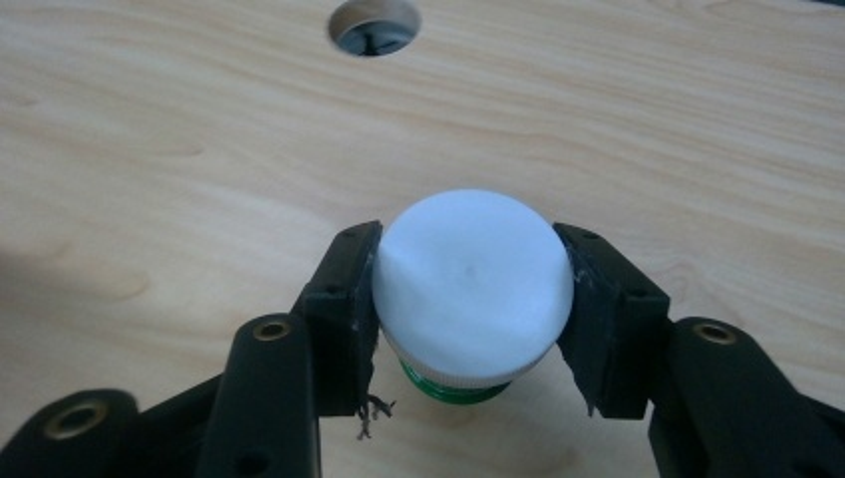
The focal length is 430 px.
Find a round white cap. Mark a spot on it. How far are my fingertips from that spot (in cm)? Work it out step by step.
Where the fingertips would meet: pixel (455, 272), depth ≈ 11.2 cm
Round white cap: pixel (471, 267), depth ≈ 9.0 cm
Ahead = object depth - fingertip depth = 9.0 - 11.2 = -2.2 cm
Right of the fingertips ≈ 0.1 cm
Down from the fingertips ≈ -0.2 cm
Straight-line distance = √(ahead² + right² + down²) = √((-2.2)² + 0.1² + (-0.2)²) = 2.2 cm
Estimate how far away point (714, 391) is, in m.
0.06
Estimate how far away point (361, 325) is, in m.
0.08
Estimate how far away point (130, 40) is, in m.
0.23
